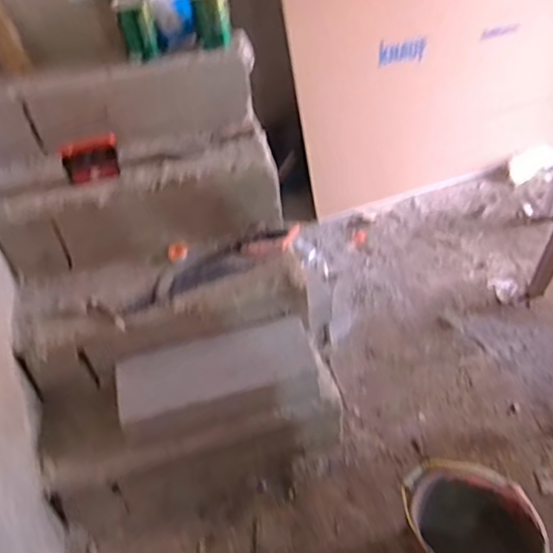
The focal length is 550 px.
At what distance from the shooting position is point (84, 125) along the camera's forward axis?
1562 mm

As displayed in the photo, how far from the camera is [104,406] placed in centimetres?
150.2

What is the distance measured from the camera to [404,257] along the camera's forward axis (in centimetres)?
222.5

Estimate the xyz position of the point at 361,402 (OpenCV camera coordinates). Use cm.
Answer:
(26.7, 39.3, 168.5)

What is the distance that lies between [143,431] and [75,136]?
0.845 meters

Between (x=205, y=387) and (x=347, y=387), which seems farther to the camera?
(x=347, y=387)

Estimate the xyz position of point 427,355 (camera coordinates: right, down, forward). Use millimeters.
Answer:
(515, 268, 1835)

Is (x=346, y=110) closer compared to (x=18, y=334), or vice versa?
(x=18, y=334)

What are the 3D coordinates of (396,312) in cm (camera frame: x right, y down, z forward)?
(44.1, 13.1, 198.5)

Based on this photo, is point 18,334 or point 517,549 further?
point 18,334

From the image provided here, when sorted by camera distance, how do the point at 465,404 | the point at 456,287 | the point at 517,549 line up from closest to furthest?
the point at 517,549 < the point at 465,404 < the point at 456,287

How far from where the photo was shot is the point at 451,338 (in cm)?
188.8

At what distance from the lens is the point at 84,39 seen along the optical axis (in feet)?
5.310

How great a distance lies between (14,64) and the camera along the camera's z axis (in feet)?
5.143

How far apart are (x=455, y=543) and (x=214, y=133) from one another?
49.19 inches

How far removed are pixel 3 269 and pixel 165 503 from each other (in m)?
0.786

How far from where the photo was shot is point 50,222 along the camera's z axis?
1.452 metres

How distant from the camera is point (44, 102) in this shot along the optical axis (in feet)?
4.920

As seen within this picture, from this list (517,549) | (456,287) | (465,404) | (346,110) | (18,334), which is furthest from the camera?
(346,110)

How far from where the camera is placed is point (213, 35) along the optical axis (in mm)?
1560

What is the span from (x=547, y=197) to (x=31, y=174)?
2.136m

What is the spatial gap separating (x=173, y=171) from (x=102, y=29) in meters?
0.515

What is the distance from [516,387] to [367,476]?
22.43 inches
